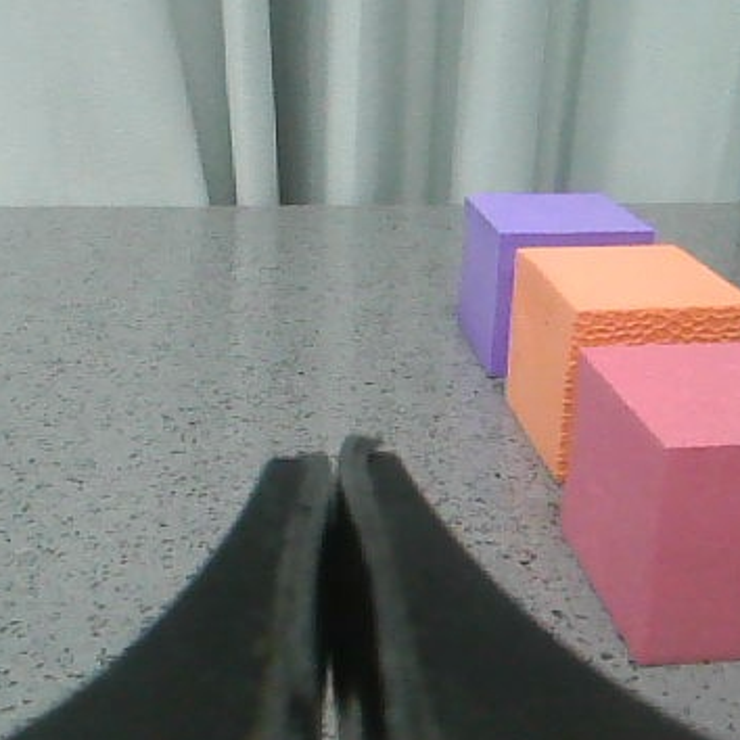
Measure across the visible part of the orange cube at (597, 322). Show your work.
True span ≈ 7.9 cm
Endpoints: (506, 390), (688, 256)
Span in pixels = √((688 − 506)² + (390 − 256)²) = 226 px
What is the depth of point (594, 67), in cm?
67.1
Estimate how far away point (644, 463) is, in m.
0.240
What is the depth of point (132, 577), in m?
0.277
